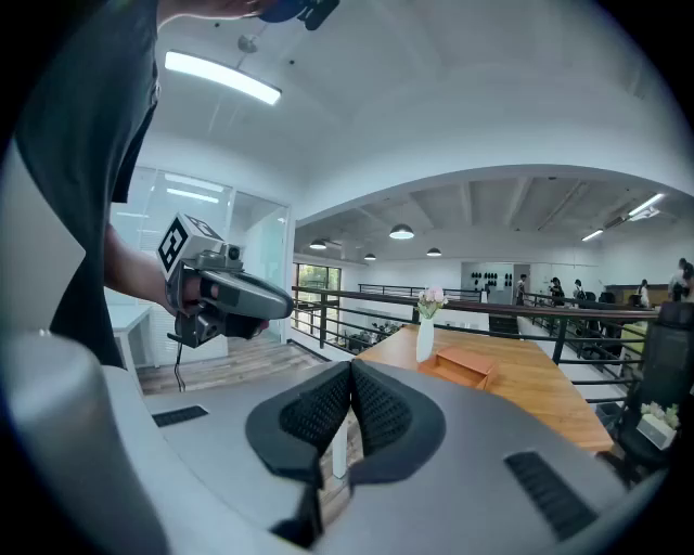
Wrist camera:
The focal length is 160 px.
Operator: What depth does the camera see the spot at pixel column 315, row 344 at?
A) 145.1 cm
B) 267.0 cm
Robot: B
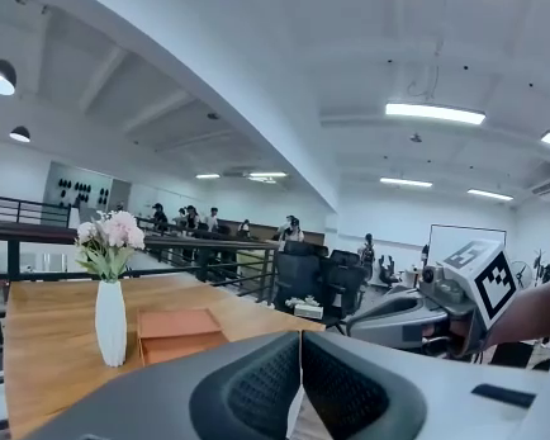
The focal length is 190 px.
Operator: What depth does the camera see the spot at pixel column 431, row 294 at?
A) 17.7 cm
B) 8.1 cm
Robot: A
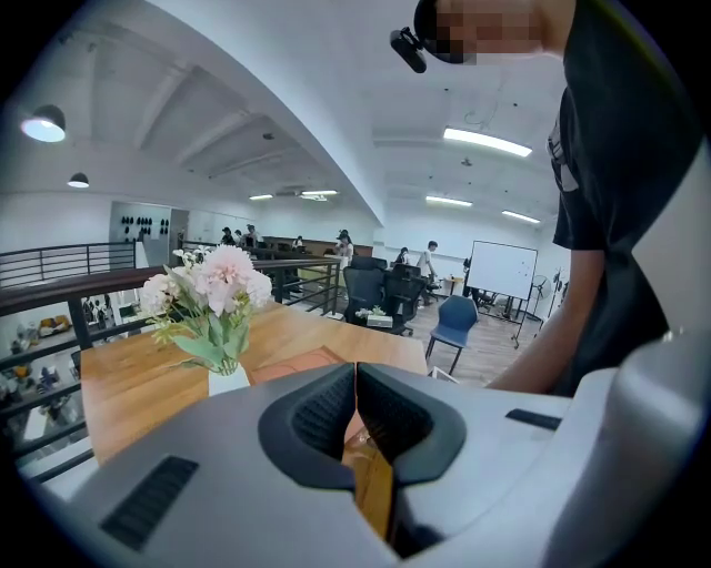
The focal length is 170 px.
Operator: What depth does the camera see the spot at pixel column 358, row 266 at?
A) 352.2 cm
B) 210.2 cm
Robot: B
